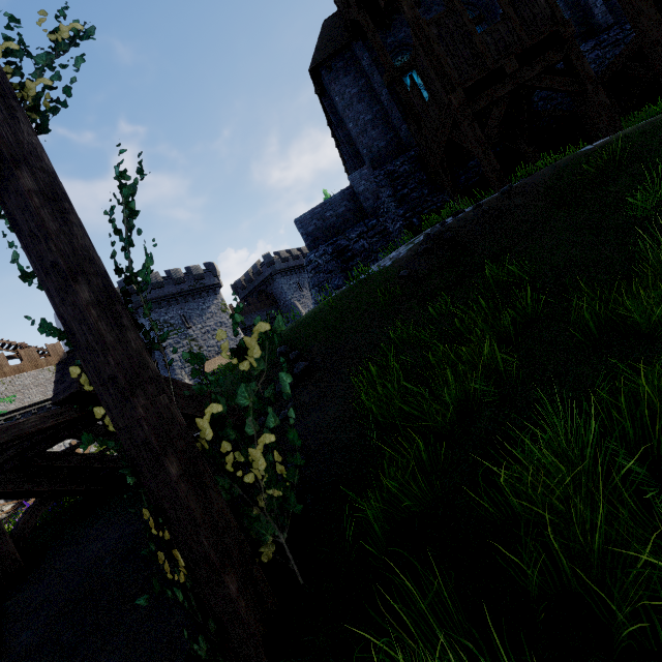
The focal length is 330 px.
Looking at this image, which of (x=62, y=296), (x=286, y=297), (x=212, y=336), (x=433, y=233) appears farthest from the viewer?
(x=286, y=297)

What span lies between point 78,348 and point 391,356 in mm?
3683

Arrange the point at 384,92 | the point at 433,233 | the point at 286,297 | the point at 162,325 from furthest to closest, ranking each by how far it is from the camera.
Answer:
the point at 286,297 > the point at 162,325 > the point at 384,92 > the point at 433,233

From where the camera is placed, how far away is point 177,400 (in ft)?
15.0

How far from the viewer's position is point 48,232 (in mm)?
2232

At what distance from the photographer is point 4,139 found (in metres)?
2.26

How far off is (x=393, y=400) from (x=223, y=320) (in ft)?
130

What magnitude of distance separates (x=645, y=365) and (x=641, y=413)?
0.74m

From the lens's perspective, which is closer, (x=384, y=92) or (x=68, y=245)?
(x=68, y=245)

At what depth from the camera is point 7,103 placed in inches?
96.0

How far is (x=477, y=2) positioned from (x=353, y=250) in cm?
1260

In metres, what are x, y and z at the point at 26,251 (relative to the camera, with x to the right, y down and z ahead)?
(-2.09, -0.54, 2.27)

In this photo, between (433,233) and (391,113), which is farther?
(391,113)

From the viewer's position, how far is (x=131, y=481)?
2.60 m

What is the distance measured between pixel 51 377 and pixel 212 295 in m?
18.1

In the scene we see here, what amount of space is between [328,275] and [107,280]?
13020 mm

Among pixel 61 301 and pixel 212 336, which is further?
pixel 212 336

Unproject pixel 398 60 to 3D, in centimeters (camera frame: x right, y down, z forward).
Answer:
(328, -1307, 1600)

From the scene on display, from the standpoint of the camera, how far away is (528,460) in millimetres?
2348

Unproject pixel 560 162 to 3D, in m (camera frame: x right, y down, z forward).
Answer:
(4.46, -3.27, 6.44)

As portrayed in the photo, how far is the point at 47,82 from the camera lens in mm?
2770

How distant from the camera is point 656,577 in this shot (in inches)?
57.6

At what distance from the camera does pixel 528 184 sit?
650cm
